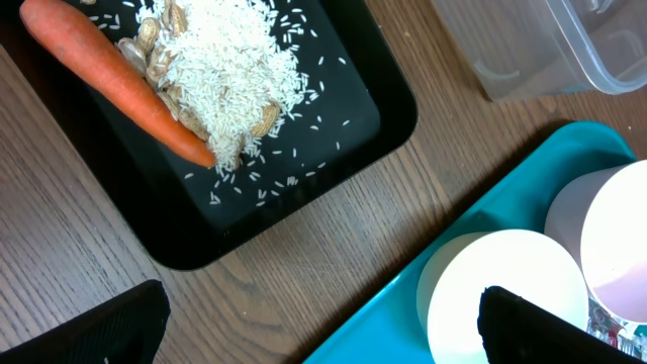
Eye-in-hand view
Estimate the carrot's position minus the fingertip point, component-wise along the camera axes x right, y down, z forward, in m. [-0.145, -0.119, 0.085]
